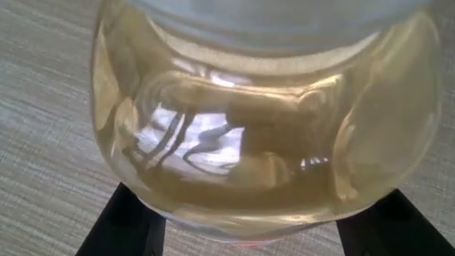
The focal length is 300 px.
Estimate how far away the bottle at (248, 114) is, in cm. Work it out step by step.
Actual span ≈ 23.1 cm
Edge pixels: (93, 114), (438, 114)
Apparent span = 438 - 93 = 345 px
Distance from the camera = focal length × actual span / apparent span = 300 × 23.1 / 345 = 20.1 cm
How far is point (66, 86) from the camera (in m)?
0.207
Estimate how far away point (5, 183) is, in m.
0.188
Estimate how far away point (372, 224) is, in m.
0.078
